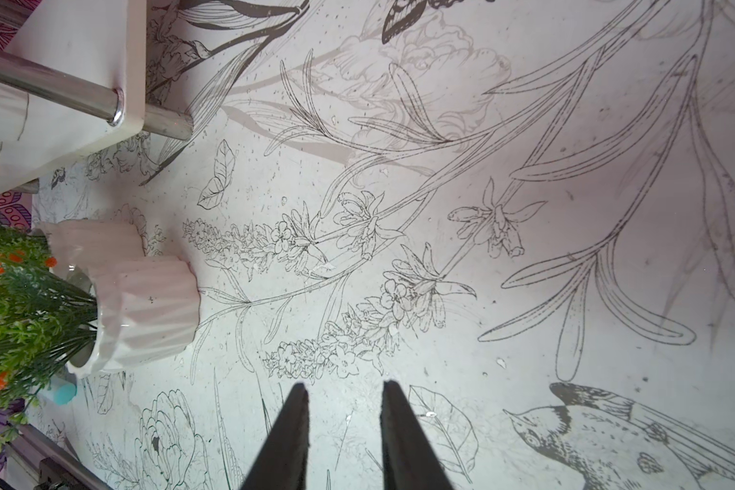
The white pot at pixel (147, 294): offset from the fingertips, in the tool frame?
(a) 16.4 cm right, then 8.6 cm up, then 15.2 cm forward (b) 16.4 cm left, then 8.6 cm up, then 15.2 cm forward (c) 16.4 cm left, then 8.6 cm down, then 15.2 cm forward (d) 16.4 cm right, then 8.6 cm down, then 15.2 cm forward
(c)
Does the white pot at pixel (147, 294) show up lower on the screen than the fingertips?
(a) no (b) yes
(a)
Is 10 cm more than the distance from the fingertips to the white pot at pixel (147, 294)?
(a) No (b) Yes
(a)
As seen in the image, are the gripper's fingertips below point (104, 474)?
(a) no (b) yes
(a)
